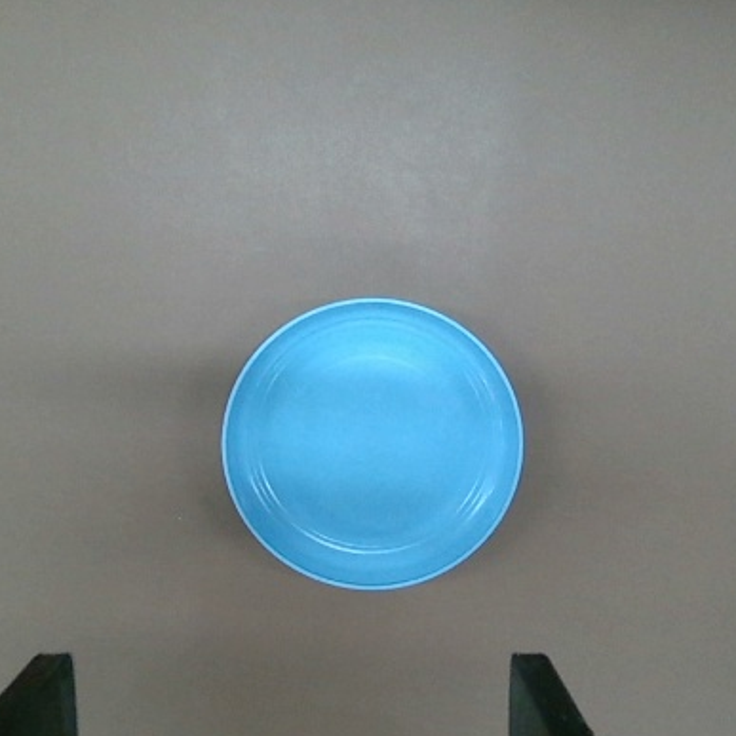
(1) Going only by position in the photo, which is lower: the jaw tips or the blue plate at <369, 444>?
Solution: The jaw tips are lower in the photo.
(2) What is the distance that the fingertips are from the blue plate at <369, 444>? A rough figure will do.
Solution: Around 14 inches, I'd say.
